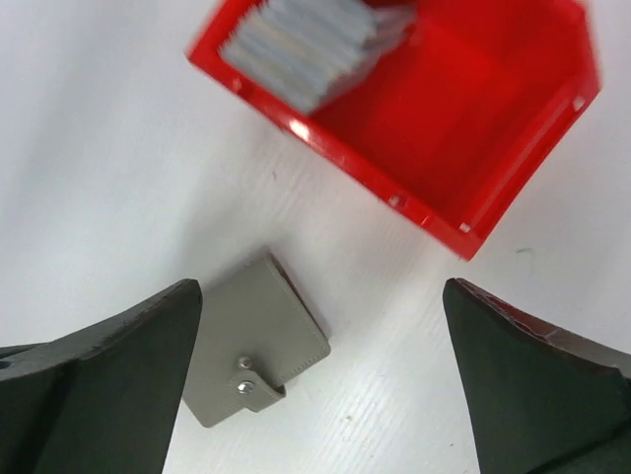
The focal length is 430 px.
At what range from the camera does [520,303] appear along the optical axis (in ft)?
0.88

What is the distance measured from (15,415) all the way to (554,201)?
0.925ft

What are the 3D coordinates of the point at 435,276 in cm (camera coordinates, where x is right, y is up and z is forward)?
(7.8, -2.6, 27.5)

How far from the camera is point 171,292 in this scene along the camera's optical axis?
0.420ft

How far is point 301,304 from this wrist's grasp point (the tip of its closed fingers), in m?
0.13

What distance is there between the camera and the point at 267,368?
277mm

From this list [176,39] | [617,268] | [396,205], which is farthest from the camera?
[176,39]

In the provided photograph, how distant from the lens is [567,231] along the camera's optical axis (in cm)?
26.2

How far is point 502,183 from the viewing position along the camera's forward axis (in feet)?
0.75

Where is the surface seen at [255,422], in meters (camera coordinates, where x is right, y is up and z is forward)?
(-0.042, -0.129, 0.298)

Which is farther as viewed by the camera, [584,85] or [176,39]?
[176,39]

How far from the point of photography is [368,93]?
0.27 metres

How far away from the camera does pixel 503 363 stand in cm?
10.0

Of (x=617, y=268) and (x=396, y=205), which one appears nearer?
(x=396, y=205)

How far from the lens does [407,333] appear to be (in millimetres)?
280

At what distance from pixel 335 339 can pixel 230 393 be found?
7.8 centimetres

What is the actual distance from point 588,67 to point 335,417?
253 mm

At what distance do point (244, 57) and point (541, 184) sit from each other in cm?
19.2

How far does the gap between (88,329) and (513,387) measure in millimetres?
98

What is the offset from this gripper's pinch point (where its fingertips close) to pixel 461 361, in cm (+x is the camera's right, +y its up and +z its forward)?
(4.4, -2.2, -1.8)

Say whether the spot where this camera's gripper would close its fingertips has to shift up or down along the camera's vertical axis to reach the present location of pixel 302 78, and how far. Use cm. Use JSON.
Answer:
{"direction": "up", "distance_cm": 9.3}

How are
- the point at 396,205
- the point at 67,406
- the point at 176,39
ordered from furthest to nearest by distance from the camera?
1. the point at 176,39
2. the point at 396,205
3. the point at 67,406

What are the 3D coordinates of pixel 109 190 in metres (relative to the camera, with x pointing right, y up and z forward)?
(-0.143, 0.033, 0.299)

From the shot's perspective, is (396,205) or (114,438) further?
(396,205)

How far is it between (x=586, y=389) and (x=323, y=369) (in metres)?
0.23

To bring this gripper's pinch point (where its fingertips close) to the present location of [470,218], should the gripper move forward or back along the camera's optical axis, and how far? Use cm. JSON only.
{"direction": "forward", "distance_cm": 7.6}

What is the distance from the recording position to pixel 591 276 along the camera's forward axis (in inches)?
10.33
